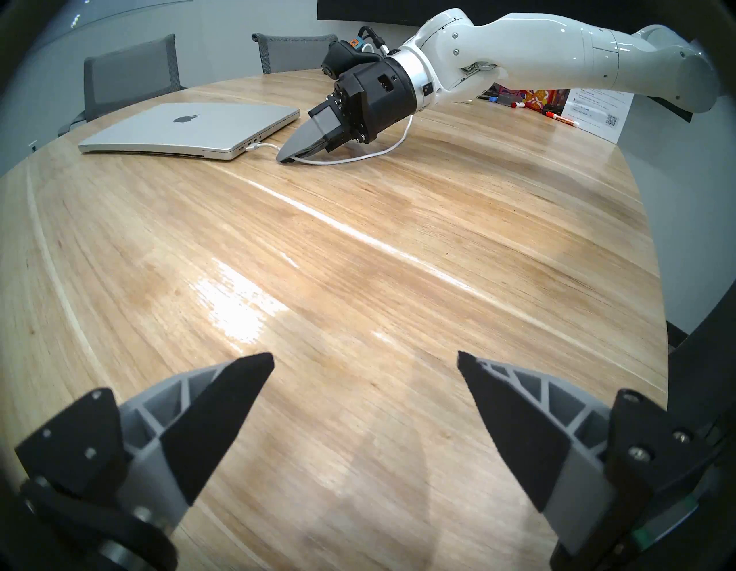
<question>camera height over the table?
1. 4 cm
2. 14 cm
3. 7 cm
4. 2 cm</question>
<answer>2</answer>
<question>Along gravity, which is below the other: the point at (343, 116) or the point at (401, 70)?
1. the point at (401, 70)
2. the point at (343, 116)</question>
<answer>2</answer>
